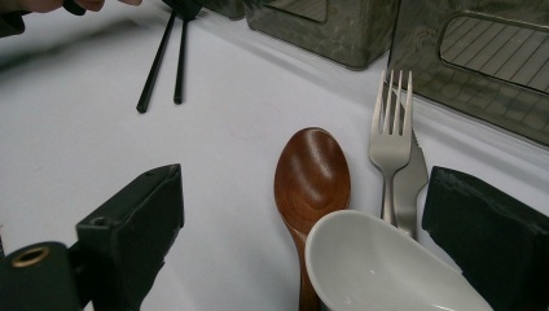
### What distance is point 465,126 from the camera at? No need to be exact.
18 cm

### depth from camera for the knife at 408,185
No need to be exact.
15 cm

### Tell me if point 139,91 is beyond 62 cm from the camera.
no

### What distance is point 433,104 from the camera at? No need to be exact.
19 cm

